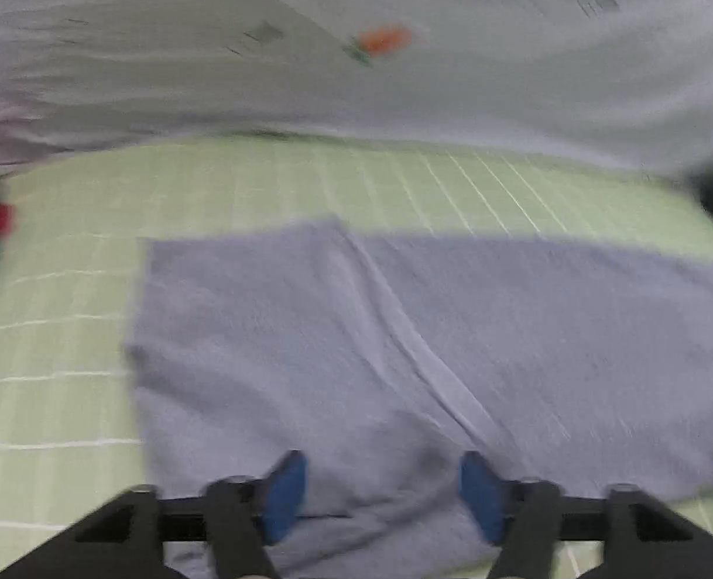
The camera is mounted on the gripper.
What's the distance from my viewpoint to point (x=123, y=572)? Approx. 0.052 metres.
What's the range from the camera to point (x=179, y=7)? Approx. 0.347 metres.
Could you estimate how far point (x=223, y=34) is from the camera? Approx. 0.382 metres.
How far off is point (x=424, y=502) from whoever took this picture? Approx. 0.177 metres.
